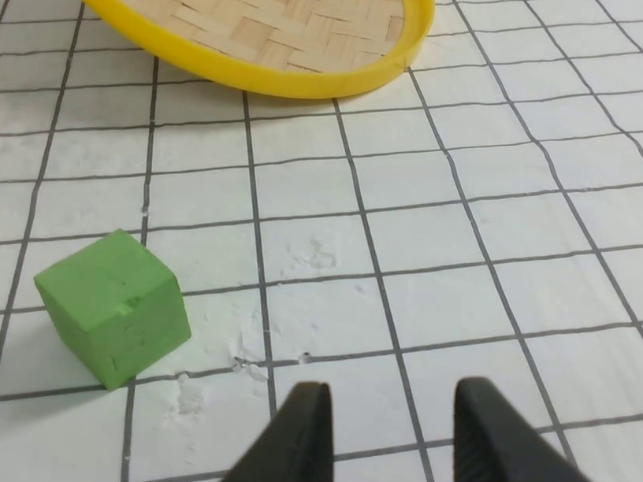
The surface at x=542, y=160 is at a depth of 34.6 cm.
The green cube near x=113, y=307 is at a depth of 23.6 cm.
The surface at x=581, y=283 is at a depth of 28.6 cm.
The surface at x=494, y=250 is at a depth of 30.1 cm.
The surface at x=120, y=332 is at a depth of 24.0 cm.
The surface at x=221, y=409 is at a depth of 24.6 cm.
